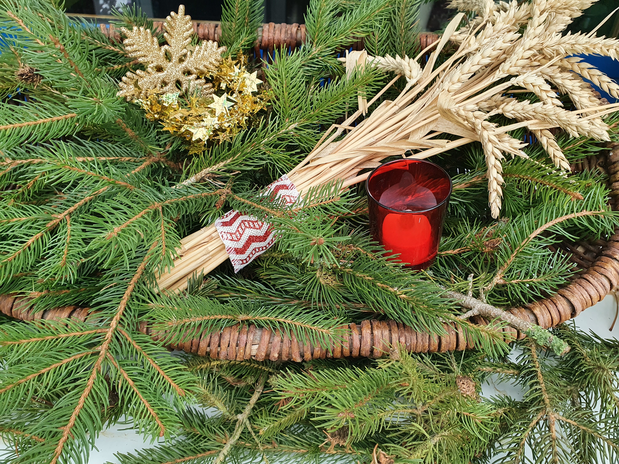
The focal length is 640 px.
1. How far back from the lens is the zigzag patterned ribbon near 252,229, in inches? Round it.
20in
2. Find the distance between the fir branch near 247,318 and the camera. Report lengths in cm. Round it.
48cm
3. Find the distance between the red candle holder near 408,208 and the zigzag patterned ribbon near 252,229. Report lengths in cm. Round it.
14cm
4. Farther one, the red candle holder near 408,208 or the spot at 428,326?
The red candle holder near 408,208
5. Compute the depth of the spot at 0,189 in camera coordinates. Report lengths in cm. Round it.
50cm
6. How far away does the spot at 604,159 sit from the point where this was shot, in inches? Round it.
22in
